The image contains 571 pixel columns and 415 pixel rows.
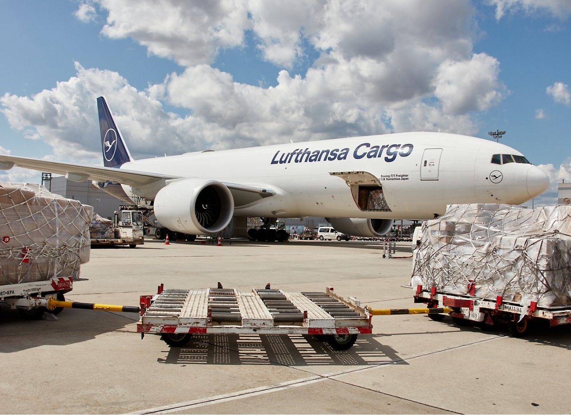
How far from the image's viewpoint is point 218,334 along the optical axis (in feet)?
17.3

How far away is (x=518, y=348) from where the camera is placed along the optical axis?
524 centimetres

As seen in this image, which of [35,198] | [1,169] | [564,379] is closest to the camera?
[564,379]

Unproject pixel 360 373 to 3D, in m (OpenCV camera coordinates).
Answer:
(0.64, 1.43, 4.19)

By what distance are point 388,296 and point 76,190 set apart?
59.7 metres

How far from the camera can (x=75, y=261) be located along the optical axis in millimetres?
6402

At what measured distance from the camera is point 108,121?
1162 inches

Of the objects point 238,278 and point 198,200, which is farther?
point 198,200

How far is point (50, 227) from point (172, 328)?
2612 millimetres

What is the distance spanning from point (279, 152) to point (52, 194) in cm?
1568

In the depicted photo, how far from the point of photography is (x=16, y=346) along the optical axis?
473 cm

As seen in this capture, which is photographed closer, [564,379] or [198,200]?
[564,379]

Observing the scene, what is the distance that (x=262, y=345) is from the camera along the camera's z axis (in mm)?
5008

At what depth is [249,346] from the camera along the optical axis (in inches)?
195

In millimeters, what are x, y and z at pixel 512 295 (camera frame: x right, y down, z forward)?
(2624, 1015, 5605)

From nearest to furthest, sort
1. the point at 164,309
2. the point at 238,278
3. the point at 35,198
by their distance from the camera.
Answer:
the point at 164,309
the point at 35,198
the point at 238,278

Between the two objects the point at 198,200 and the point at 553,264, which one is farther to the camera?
the point at 198,200

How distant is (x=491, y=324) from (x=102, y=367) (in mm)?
4453

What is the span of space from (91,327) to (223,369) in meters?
2.28

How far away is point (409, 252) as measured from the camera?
20734 millimetres

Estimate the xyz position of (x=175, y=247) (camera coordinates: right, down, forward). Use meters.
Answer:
(-4.41, 1.60, 19.48)

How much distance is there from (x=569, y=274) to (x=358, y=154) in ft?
42.2

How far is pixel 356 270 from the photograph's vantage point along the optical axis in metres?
12.2
